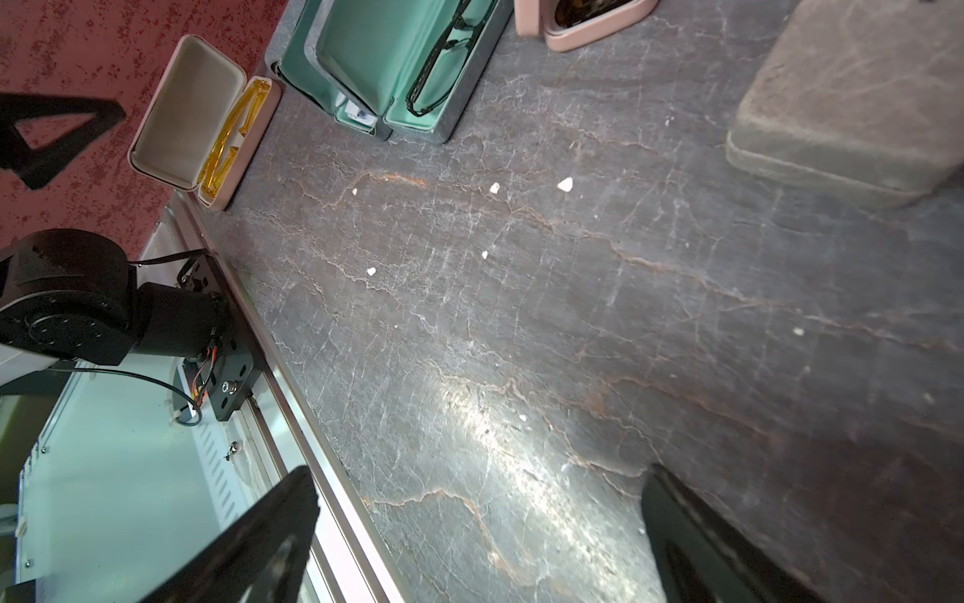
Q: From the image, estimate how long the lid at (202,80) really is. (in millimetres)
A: Approximately 163mm
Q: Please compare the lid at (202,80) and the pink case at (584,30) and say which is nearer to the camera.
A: The pink case
